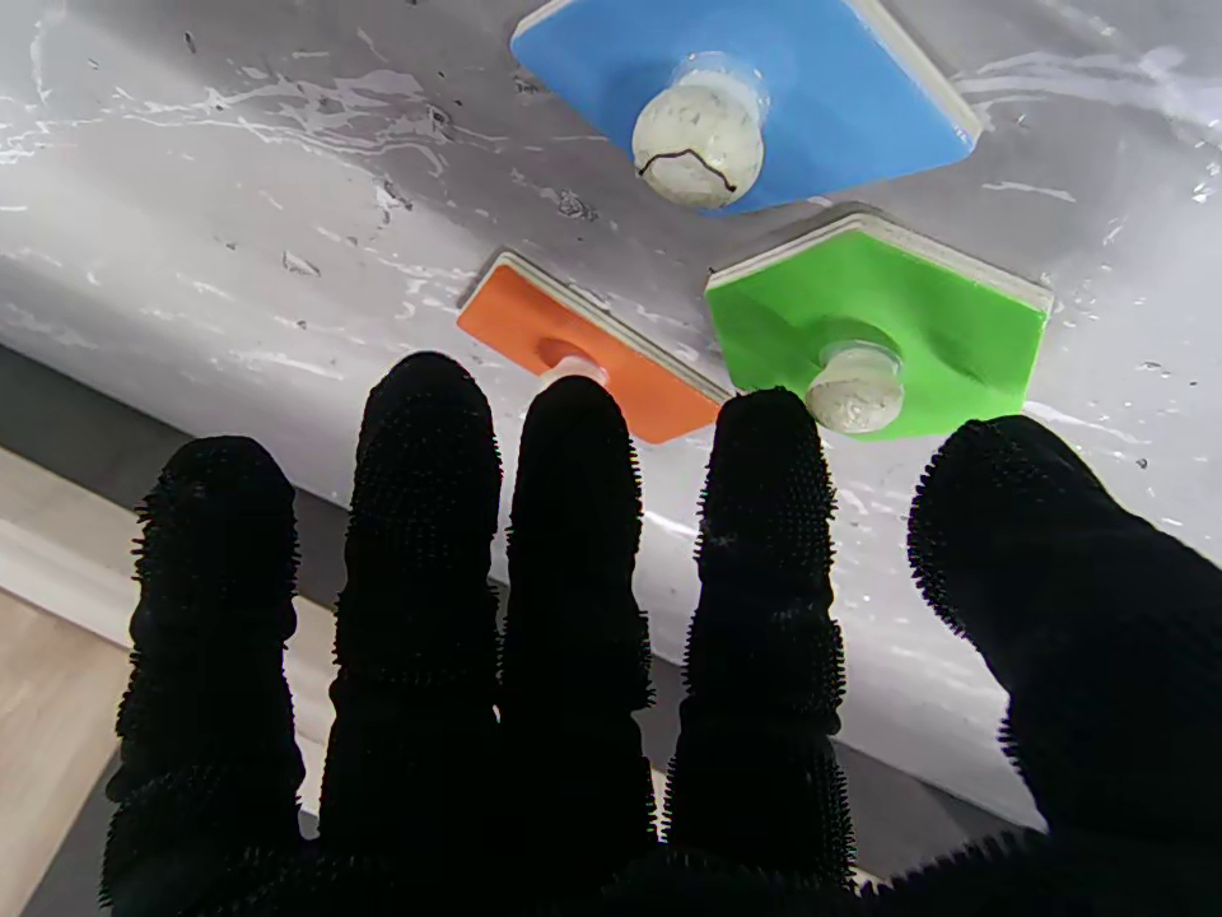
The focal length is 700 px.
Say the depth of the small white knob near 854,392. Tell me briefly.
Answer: It's 10 cm away.
